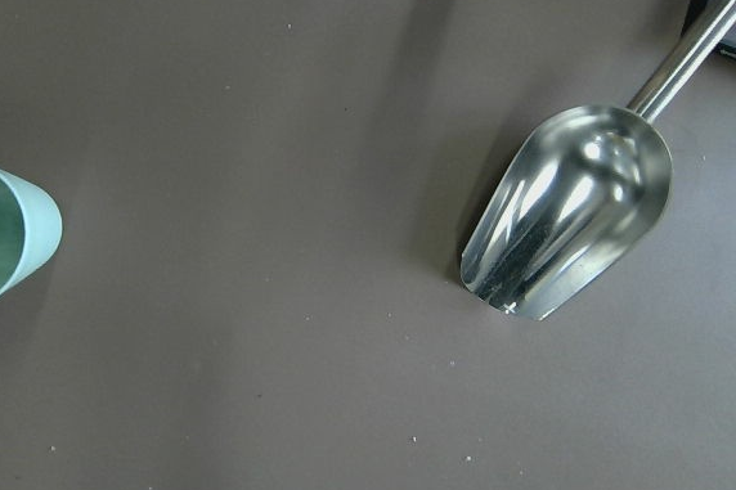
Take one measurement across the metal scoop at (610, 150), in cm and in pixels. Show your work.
Real span ≈ 8.2 cm
Edge pixels: (569, 109), (664, 204)
Span in the image = √((664 - 569)² + (204 - 109)²) = 134 px
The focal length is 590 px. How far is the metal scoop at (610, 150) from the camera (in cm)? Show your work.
Depth = focal length · real span / span in the image = 590 · 8.2 / 134 = 36.1 cm
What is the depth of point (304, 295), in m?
0.385
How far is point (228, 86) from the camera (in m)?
0.381
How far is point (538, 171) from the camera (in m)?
0.370
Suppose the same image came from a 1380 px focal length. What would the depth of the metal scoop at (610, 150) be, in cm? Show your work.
Depth = focal length · real span / span in the image = 1380 · 8.2 / 134 = 84.4 cm
